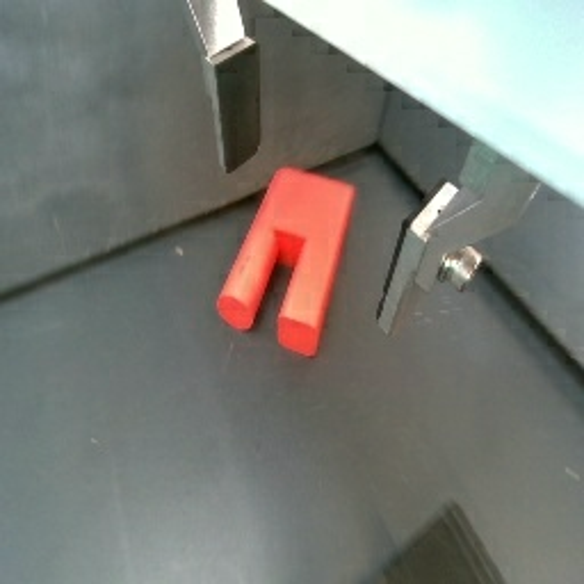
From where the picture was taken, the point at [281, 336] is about 21.4 centimeters away.
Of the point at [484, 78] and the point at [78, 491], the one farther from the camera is the point at [78, 491].
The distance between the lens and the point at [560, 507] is 17.5 centimeters.
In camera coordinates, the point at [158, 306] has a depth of 23.4 centimeters.
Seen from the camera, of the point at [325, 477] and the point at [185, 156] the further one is the point at [185, 156].
